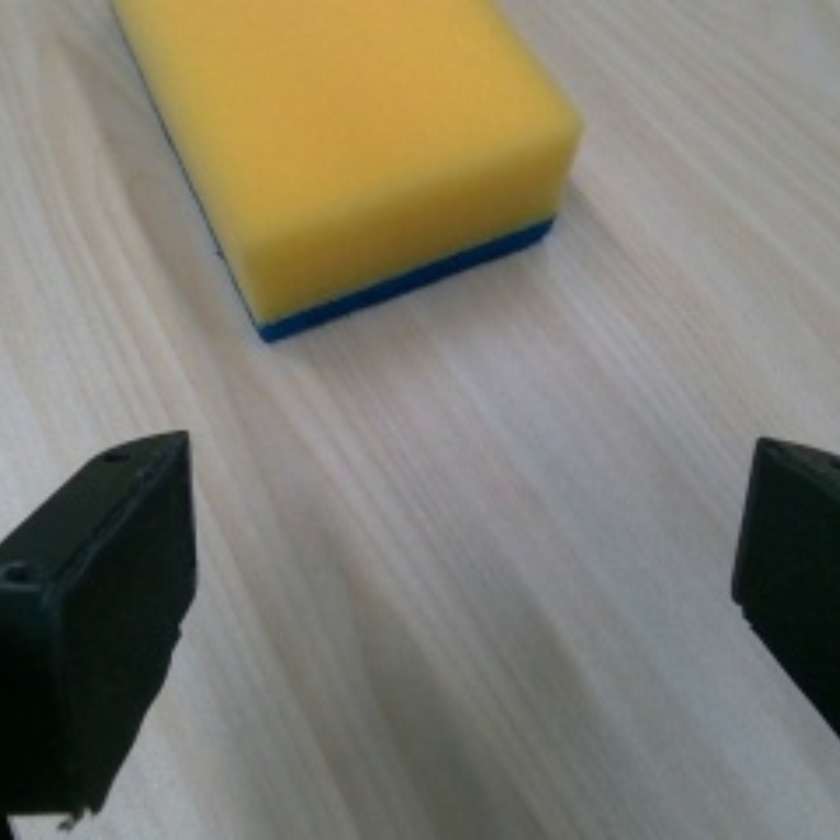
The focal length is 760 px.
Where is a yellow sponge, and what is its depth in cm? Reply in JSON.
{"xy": [369, 117], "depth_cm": 14.0}
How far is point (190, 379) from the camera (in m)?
0.156
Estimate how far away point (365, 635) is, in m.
0.138
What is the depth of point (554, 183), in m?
0.153
